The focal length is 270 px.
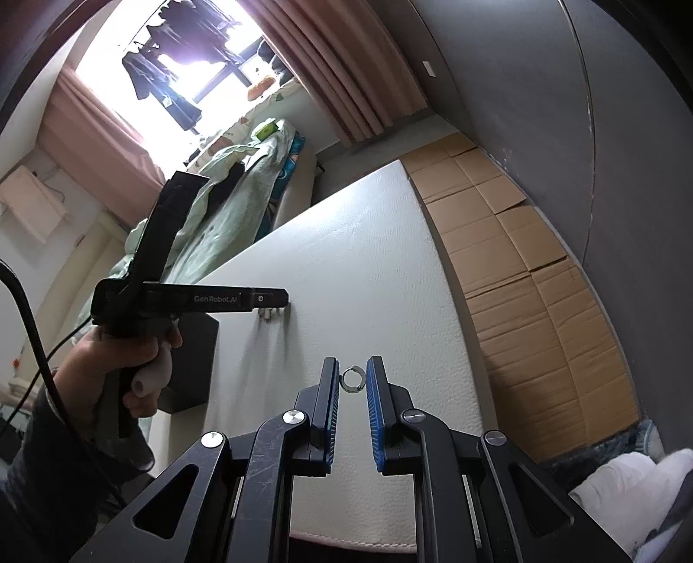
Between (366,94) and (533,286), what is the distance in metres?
1.338

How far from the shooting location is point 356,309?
19.6 centimetres

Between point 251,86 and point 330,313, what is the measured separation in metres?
2.438

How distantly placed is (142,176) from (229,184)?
1411 millimetres

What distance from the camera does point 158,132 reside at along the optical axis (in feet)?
5.178

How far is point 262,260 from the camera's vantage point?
0.335m

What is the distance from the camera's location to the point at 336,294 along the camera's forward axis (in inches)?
8.60

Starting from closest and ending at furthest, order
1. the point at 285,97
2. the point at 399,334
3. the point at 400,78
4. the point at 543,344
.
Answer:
the point at 399,334, the point at 543,344, the point at 400,78, the point at 285,97

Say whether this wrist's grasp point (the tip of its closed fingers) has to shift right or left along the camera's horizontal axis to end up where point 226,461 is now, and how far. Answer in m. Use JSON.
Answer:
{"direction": "left", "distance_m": 0.035}

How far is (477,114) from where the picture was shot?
2.311ft

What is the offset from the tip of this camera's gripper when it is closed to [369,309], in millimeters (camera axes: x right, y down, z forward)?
(12, -28, 60)

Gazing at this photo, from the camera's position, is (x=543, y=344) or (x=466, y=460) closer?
(x=466, y=460)

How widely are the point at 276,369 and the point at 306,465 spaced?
15.4cm

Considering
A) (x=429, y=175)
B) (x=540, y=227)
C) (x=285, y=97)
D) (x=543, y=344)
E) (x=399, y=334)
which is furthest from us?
(x=285, y=97)

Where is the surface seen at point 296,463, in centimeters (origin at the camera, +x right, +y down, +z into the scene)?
(-1.5, 4.8, 6.6)

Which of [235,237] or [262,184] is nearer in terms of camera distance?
[235,237]

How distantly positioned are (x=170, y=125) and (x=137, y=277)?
283.1 centimetres

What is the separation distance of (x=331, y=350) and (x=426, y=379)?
0.250ft

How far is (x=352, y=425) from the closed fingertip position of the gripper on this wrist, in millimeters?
42

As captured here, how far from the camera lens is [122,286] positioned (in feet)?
0.407

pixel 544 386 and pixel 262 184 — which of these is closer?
pixel 544 386

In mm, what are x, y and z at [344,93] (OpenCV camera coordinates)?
(-30, -1131, 1160)

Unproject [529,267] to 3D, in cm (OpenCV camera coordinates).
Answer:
(44.4, -7.4, 55.0)

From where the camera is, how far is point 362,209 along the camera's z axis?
0.873 feet

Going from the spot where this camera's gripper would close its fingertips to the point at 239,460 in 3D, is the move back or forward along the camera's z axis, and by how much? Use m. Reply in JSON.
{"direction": "back", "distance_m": 0.067}

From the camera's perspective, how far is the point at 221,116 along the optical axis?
191.0 centimetres

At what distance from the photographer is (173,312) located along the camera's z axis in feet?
0.468
